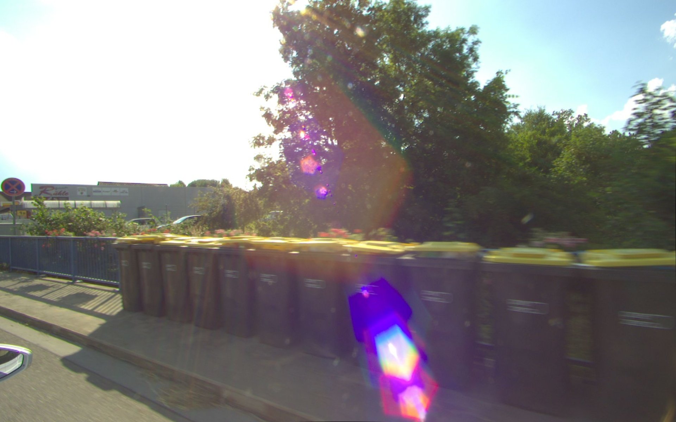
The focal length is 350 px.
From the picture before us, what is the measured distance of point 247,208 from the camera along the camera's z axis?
15006 mm

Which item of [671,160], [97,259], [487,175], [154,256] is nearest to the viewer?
[154,256]

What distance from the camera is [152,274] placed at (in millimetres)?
4879

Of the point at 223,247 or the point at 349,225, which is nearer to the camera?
the point at 223,247

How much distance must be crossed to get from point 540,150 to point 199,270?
36343 millimetres

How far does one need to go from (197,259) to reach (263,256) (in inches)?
46.1

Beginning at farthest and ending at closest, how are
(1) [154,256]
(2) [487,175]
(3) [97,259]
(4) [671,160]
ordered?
(2) [487,175] → (3) [97,259] → (4) [671,160] → (1) [154,256]

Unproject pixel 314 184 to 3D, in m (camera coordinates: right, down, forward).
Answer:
(-0.82, -1.10, 12.01)

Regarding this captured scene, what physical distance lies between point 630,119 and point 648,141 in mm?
678

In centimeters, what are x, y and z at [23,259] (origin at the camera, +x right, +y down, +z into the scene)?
(-873, 113, 958)

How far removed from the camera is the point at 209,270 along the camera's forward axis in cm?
420

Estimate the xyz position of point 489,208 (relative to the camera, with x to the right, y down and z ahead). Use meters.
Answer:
(4.36, -0.26, 9.98)

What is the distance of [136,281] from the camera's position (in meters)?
5.11

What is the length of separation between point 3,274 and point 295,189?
843 centimetres

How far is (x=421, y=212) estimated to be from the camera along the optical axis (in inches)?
525

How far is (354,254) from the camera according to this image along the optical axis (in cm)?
309

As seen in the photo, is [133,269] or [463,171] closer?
[133,269]

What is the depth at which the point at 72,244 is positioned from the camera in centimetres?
782

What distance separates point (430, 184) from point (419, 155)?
6.85 ft

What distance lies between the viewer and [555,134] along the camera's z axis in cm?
3667

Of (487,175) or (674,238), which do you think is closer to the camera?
(674,238)

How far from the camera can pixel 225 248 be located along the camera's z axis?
13.0 ft

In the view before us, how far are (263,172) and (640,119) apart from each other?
11536 mm
